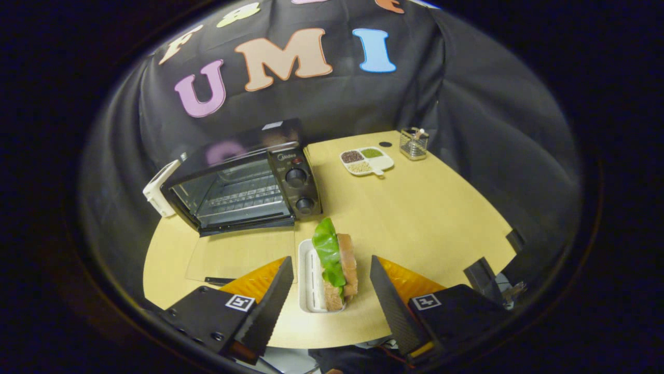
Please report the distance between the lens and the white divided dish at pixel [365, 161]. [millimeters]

532 mm

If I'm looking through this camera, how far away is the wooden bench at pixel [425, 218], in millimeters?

331 mm

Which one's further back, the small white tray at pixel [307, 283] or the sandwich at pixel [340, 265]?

the small white tray

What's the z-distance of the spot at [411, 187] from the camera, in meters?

0.43 m

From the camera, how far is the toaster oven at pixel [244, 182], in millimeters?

471 mm

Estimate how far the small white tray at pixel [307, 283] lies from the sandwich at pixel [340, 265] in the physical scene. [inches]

5 in

